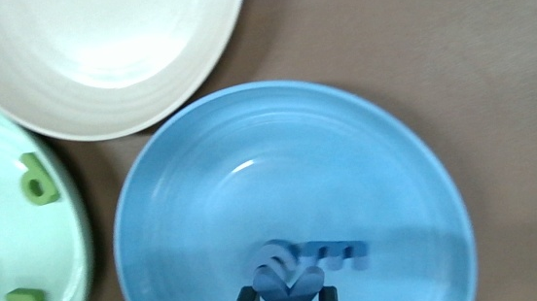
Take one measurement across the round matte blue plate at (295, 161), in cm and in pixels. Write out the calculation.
Physical size ≈ 19.3 cm
Edge pixels: (117, 214), (468, 218)
Size in pixels = sqrt((468 - 117)^2 + (218 - 214)^2) = 351 px
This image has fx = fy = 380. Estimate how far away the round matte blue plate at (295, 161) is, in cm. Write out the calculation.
Distance = focal length * physical size / size in pixels = 380 * 19.3 / 351 = 20.9 cm
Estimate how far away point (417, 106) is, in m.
0.20
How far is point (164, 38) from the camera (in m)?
0.22
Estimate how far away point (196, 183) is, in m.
0.22
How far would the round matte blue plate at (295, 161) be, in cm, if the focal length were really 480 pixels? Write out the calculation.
Distance = focal length * physical size / size in pixels = 480 * 19.3 / 351 = 26.4 cm
